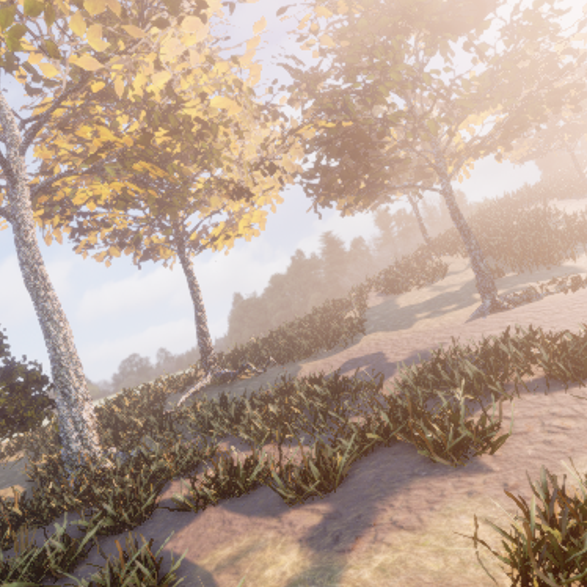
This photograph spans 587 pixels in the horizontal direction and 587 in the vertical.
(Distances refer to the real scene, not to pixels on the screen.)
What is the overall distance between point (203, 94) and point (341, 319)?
1732 centimetres

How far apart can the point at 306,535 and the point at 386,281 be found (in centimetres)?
2959

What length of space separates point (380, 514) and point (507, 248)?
2775 centimetres

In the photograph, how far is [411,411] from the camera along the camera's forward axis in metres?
13.4

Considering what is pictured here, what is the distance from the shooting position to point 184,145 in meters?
25.4

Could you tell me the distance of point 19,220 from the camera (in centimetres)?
1970

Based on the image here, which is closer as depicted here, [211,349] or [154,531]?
[154,531]

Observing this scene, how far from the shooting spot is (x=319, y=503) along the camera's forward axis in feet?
35.8

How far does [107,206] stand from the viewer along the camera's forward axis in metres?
26.7

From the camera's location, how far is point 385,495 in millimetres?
10382

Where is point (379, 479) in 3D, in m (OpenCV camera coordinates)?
(1.81, 4.00, 11.16)

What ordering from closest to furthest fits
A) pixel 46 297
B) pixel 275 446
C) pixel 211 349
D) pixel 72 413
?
1. pixel 275 446
2. pixel 72 413
3. pixel 46 297
4. pixel 211 349

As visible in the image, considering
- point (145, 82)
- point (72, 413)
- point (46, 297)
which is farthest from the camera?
point (145, 82)

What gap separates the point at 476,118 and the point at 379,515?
90.5 ft

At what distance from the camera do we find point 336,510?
10326 millimetres

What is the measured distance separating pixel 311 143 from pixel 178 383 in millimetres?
16957

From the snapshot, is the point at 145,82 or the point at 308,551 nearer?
the point at 308,551

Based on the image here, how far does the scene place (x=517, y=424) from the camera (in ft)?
38.8

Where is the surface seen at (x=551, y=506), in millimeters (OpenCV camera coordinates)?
(3610, 2983, 7442)

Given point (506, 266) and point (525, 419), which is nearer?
point (525, 419)

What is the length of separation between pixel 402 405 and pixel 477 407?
6.32ft

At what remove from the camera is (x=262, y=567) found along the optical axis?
9035mm

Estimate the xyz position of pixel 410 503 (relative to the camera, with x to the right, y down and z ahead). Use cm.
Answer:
(218, 395, 982)
